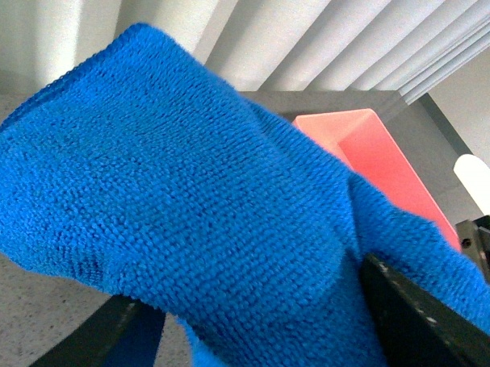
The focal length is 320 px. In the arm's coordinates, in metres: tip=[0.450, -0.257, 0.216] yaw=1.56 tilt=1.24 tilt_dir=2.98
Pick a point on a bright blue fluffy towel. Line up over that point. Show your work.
Bright blue fluffy towel: pixel (137, 181)
Spot straight below the gripper: (259, 266)
Offset right in the image: about -0.043 m
Offset up in the image: about 0.011 m
Image right, in the arm's axes = (cos(yaw), sin(yaw)) = (cos(1.56), sin(1.56)) = (0.011, 1.000)
Image up, in the arm's axes = (-sin(yaw), cos(yaw)) = (-1.000, 0.011)
Move = offset right * image right + offset up * image up = -0.043 * (0.011, 1.000) + 0.011 * (-1.000, 0.011) = (-0.011, -0.043) m
New position = tip + move = (0.450, -0.257) + (-0.011, -0.043) = (0.439, -0.300) m
Length of the move = sqrt((-0.011)^2 + (-0.043)^2) = 0.044 m
Lined up before the move (within 0.02 m)? 0.044 >= 0.02, so no
